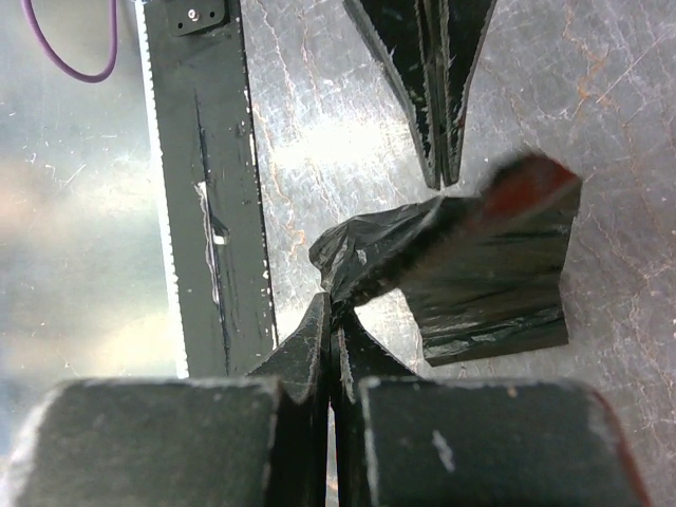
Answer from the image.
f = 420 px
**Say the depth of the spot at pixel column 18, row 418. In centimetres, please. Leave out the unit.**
55

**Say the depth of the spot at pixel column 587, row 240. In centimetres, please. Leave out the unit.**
33

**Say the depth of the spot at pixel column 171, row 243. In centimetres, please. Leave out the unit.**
46

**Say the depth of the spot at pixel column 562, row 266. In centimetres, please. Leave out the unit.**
34

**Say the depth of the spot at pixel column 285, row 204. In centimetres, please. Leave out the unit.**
42

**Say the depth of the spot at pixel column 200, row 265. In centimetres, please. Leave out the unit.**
45

